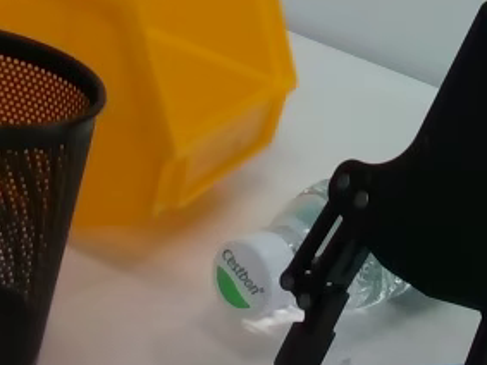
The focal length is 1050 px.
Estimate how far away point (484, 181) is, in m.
0.322
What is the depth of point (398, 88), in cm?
80.9
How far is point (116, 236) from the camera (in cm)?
47.4
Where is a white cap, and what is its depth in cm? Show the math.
Position in the image: (252, 264)
Endpoints: (253, 235), (253, 319)
Span in pixels = 319 − 235 = 84 px
True span ≈ 3.2 cm
Distance = focal length × true span / span in pixels = 1050 × 3.2 / 84 = 40.0 cm
